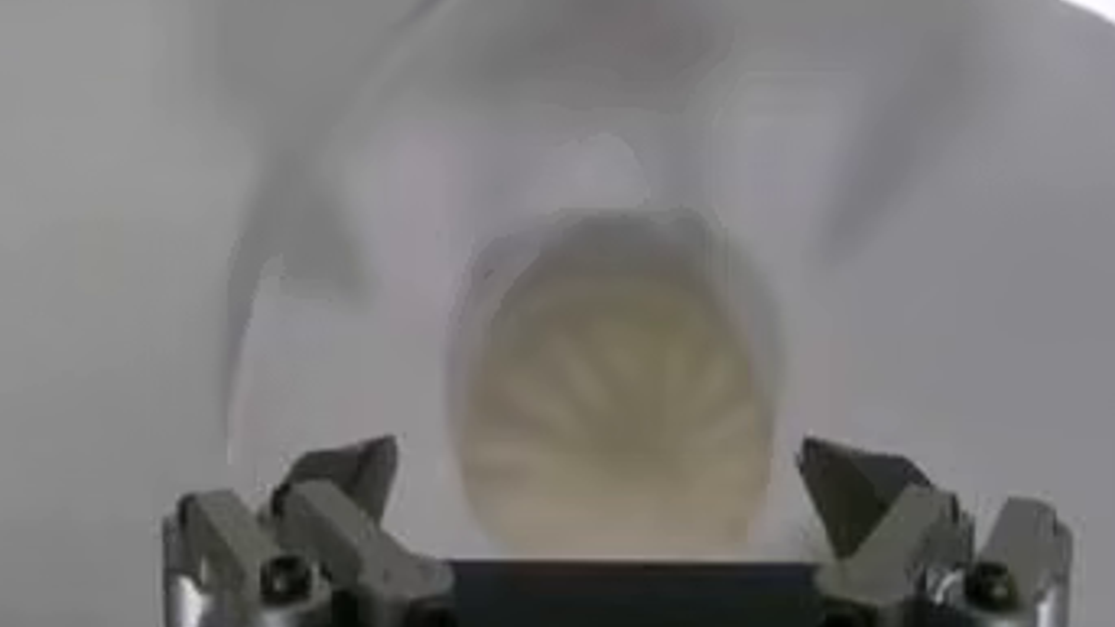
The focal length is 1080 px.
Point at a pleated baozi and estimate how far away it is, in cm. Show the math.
Location: (612, 381)
Endpoints: (456, 406), (768, 406)
Span in pixels = 768 - 456 = 312 px
Real span ≈ 8.2 cm
Depth = focal length · real span / span in pixels = 1080 · 8.2 / 312 = 28.4 cm
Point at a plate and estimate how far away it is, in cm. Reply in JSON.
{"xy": [1093, 290], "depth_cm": 29.1}
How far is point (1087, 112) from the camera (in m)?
0.29
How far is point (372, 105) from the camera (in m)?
0.27
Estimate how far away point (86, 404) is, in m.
0.28
